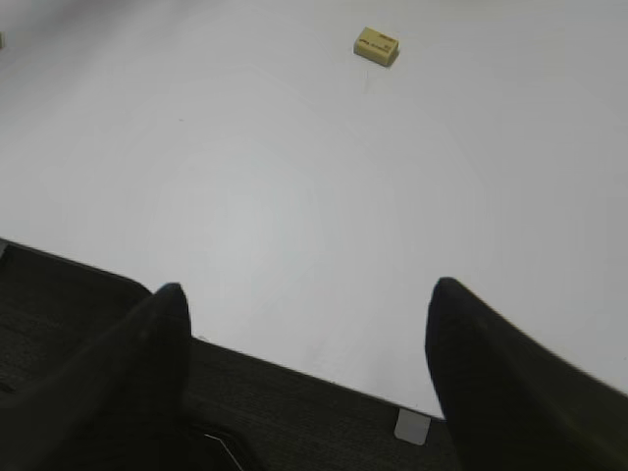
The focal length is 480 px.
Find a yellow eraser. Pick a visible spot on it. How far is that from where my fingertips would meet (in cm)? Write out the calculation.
Where the fingertips would meet: pixel (311, 318), depth ≈ 12.1 cm
Yellow eraser: pixel (374, 44), depth ≈ 39.6 cm
Ahead = object depth - fingertip depth = 39.6 - 12.1 = 27.5 cm
Right of the fingertips ≈ 4.9 cm
Down from the fingertips ≈ -16.7 cm
Straight-line distance = √(ahead² + right² + down²) = √(27.5² + 4.9² + (-16.7)²) = 32.5 cm
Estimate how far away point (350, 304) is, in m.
0.316
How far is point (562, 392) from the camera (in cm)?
7.3
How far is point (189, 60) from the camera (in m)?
0.402
